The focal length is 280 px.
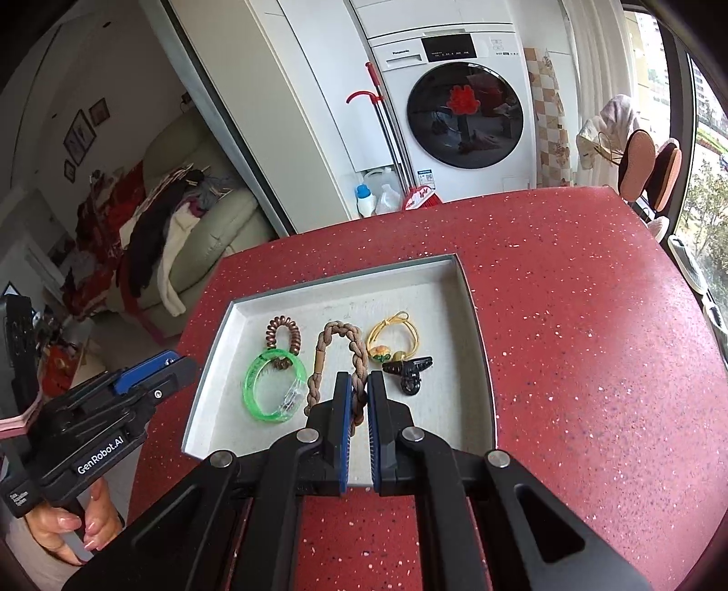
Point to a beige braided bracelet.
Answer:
(339, 358)

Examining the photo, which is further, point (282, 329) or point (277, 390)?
point (282, 329)

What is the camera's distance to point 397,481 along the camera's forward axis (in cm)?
6.1

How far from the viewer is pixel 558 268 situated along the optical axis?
25.1 centimetres

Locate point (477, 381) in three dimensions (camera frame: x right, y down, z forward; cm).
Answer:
(9.6, 5.7, 20.5)

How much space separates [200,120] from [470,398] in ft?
5.381

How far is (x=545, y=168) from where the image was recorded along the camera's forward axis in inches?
38.37

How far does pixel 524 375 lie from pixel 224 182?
134.2cm

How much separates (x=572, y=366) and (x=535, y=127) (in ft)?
4.052

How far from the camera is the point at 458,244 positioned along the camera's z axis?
0.325m

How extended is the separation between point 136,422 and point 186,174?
1283 millimetres

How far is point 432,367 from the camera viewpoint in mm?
238

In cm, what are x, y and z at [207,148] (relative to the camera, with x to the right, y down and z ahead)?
(-76.3, -82.6, 110.7)

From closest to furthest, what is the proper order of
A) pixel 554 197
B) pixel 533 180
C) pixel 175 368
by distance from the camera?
1. pixel 175 368
2. pixel 554 197
3. pixel 533 180

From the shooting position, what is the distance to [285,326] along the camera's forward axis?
1.091 ft

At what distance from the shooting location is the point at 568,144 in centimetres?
82.1

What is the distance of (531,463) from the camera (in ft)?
0.516

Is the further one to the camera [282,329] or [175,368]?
[282,329]
